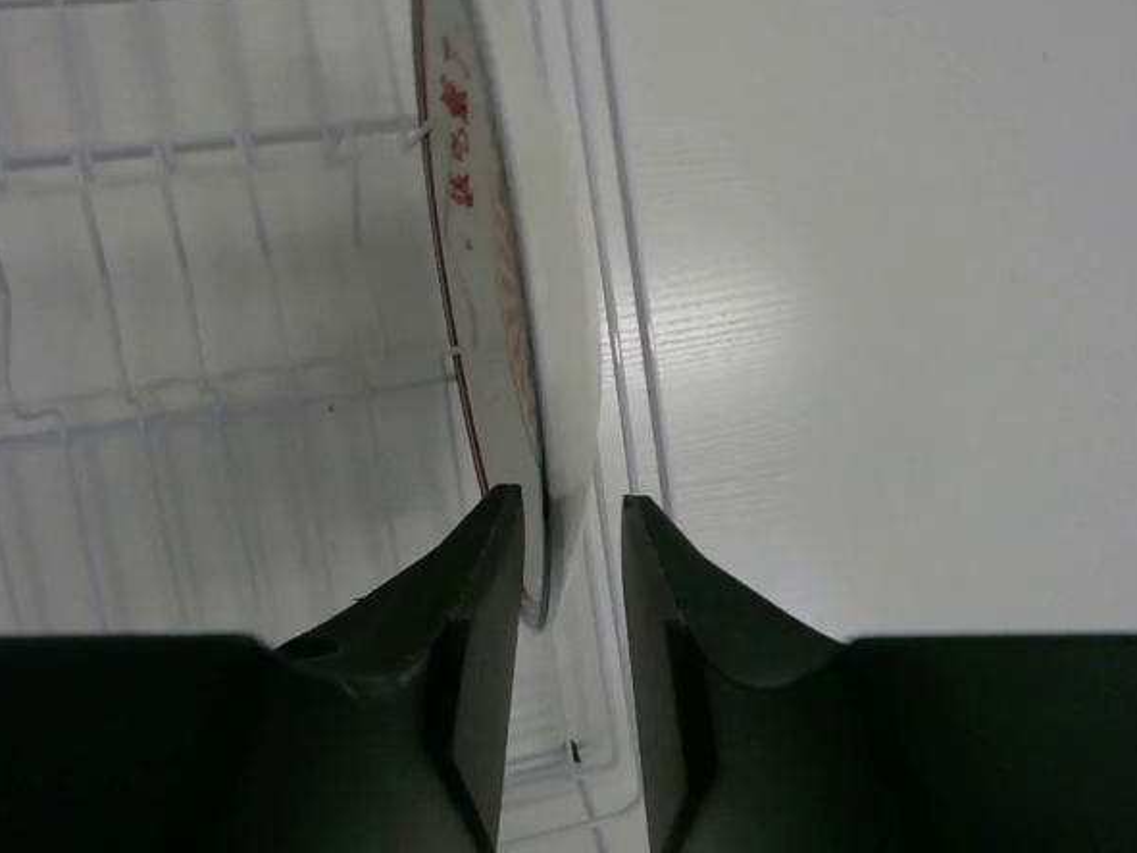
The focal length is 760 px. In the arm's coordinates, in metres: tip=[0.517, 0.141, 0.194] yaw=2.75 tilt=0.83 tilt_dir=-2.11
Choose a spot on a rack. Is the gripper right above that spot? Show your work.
Rack: at (208, 424)
Going straight down, the gripper lands at: (499, 431)
Offset right in the picture ≈ -0.127 m
Offset up in the picture ≈ 0.005 m
Picture right, in the arm's axes = (cos(yaw), sin(yaw)) = (cos(2.75), sin(2.75)) = (-0.924, 0.382)
Picture up, in the arm's axes = (-sin(yaw), cos(yaw)) = (-0.382, -0.924)
Move = offset right × picture right + offset up × picture up = -0.127 × (-0.924, 0.382) + 0.005 × (-0.382, -0.924) = (0.115, -0.053) m
Target = tip + move = (0.517, 0.141) + (0.115, -0.053) = (0.632, 0.088) m
Distance to move = √(0.115² + (-0.053)²) = 0.127 m
Lined up (within 0.02 m)? 0.127 ≥ 0.02, so no
